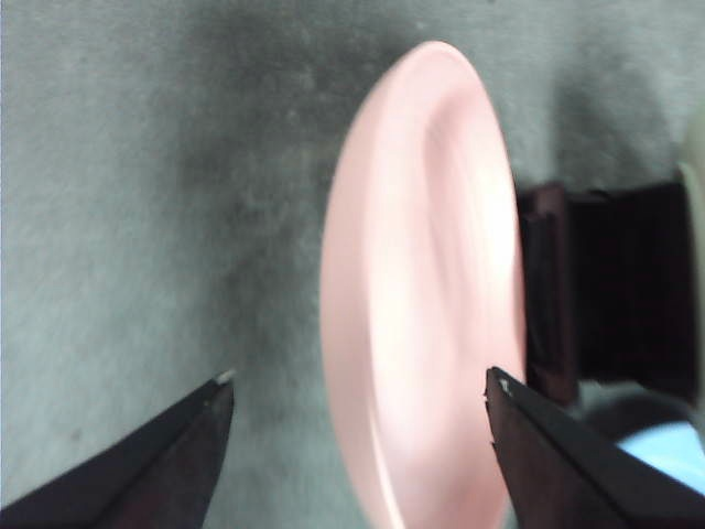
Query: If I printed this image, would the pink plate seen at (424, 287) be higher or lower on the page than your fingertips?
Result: higher
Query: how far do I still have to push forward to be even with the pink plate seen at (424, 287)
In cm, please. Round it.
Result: 12
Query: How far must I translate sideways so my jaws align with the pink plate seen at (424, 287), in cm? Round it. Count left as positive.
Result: -3
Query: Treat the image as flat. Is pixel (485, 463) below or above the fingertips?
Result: below
